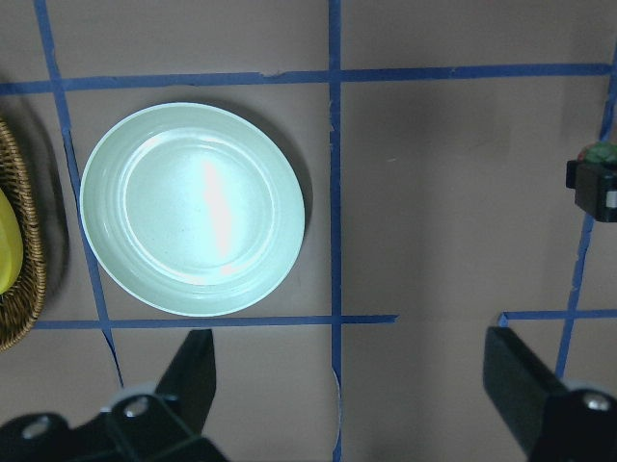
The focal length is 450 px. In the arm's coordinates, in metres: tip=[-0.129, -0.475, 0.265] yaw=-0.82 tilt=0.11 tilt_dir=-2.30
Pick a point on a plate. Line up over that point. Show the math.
Plate: at (191, 206)
Where the gripper would land: (331, 181)
Offset right in the image ≈ -0.129 m
Offset up in the image ≈ -0.019 m
Image right, in the arm's axes = (cos(yaw), sin(yaw)) = (cos(-0.82), sin(-0.82)) = (0.682, -0.731)
Image up, in the arm's axes = (-sin(yaw), cos(yaw)) = (0.731, 0.682)
Move = offset right × image right + offset up × image up = -0.129 × (0.682, -0.731) + (-0.019) × (0.731, 0.682) = (-0.102, 0.081) m
Goal = tip + move = (-0.129, -0.475) + (-0.102, 0.081) = (-0.231, -0.394) m
Length of the move = √((-0.102)² + 0.081²) = 0.130 m
Lined up already (within 0.02 m)? 0.130 ≥ 0.02, so no
